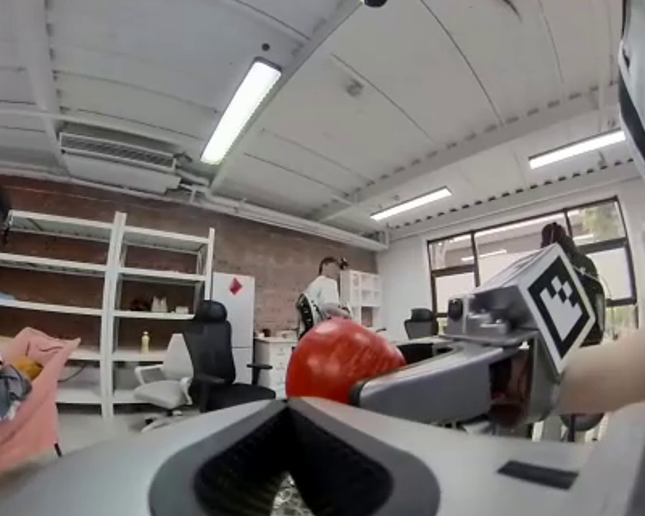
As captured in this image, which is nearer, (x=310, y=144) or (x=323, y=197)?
(x=310, y=144)

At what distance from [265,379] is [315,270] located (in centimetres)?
196.4

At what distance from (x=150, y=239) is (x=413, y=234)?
418.8cm

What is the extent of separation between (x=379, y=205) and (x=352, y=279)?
1288 mm

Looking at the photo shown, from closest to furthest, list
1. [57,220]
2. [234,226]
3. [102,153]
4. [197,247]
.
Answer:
[57,220], [102,153], [197,247], [234,226]

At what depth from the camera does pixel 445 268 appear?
4049 mm

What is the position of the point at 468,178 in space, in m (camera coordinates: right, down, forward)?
(1.994, -1.086, 3.085)

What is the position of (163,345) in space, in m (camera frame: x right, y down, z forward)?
(-1.765, 0.989, 2.213)

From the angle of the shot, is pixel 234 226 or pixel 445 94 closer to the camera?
pixel 445 94

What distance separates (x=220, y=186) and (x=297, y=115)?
5.238ft

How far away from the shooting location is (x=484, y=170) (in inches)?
112.96

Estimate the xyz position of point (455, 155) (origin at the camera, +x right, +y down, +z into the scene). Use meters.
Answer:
(1.474, -1.118, 2.481)

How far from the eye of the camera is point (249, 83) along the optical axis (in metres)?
1.31

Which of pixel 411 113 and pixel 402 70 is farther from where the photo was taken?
pixel 411 113

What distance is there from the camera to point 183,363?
1664mm

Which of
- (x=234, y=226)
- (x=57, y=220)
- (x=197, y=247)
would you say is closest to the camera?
(x=57, y=220)

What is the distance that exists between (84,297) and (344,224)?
410.6 cm

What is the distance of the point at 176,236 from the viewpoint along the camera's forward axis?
7.008 ft

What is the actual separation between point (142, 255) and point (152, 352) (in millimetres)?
1139

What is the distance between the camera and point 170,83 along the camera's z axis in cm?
142.5

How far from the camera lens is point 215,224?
2.98 metres

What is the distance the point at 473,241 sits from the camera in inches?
148.87

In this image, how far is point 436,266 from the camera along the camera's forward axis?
4.18m
